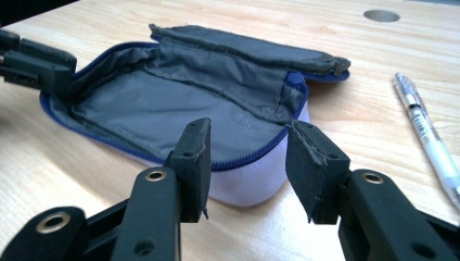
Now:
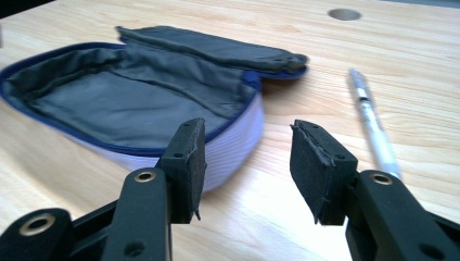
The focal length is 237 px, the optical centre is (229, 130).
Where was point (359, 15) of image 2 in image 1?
[397, 17]
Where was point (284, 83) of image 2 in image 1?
[324, 86]
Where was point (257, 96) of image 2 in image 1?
[306, 99]
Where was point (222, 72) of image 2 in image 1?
[265, 73]
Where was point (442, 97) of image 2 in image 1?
out of view
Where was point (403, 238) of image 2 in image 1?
on the gripper
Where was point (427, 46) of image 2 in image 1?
out of view
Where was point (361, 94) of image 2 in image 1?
[411, 100]
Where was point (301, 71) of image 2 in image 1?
[343, 74]
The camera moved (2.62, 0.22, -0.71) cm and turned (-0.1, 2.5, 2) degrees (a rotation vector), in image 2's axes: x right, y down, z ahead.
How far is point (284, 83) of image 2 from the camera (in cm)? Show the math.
Same point in image 1: (324, 86)
Lens distortion: small
Without the rotation = (324, 86) rotated by (0.1, -2.5, -2) degrees = (311, 83)
Shift in x = 311 - 284 = 27 px
Pixels from centre = 311 - 229 = 82 px
Depth = (focal length * move right - pixels from centre * move ahead) / shift = (237 * 2.62 - 82 * (-0.71)) / 27 = (620.94 - (-58.22)) / 27 = 679.16 / 27 = 25.2 cm
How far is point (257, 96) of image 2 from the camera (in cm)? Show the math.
Same point in image 1: (306, 99)
Lens distortion: small
Without the rotation = (306, 99) rotated by (0.1, -2.5, -2) degrees = (294, 97)
Shift in x = 294 - 257 = 37 px
Pixels from centre = 294 - 229 = 65 px
Depth = (focal length * move right - pixels from centre * move ahead) / shift = (237 * 2.62 - 65 * (-0.71)) / 37 = (620.94 - (-46.15)) / 37 = 667.09 / 37 = 18.0 cm
